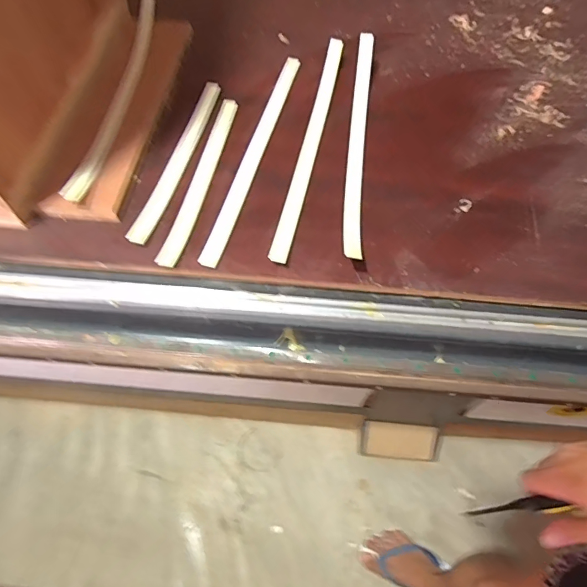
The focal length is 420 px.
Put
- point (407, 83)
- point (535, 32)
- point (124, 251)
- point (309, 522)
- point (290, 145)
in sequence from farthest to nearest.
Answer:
1. point (309, 522)
2. point (535, 32)
3. point (407, 83)
4. point (290, 145)
5. point (124, 251)

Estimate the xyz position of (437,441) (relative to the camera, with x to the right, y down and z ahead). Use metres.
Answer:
(0.387, 0.399, 1.139)

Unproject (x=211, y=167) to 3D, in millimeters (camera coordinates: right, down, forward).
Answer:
(-142, -219, 735)

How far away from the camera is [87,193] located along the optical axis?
26.29 inches

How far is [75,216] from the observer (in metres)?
0.67

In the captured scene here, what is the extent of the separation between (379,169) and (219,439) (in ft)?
2.81

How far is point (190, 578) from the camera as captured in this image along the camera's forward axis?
3.377 feet

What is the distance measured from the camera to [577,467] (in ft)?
1.27

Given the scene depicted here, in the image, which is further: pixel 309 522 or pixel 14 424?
pixel 14 424

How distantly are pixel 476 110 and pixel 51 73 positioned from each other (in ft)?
2.52

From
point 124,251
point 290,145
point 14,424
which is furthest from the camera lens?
point 14,424

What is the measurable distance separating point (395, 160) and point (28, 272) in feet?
2.07

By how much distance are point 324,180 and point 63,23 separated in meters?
0.52

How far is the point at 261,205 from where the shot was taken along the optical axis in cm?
68.5

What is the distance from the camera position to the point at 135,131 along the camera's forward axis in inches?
29.56

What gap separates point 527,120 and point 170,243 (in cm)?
70.3

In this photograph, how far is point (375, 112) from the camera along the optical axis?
79.4 cm

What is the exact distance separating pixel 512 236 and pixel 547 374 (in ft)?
0.75

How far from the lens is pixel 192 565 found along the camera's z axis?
1.04 meters

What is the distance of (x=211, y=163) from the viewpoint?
741mm

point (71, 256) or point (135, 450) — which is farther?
point (135, 450)

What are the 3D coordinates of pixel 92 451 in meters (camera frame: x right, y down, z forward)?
(-0.541, 0.423, 1.137)

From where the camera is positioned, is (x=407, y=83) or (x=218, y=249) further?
(x=407, y=83)
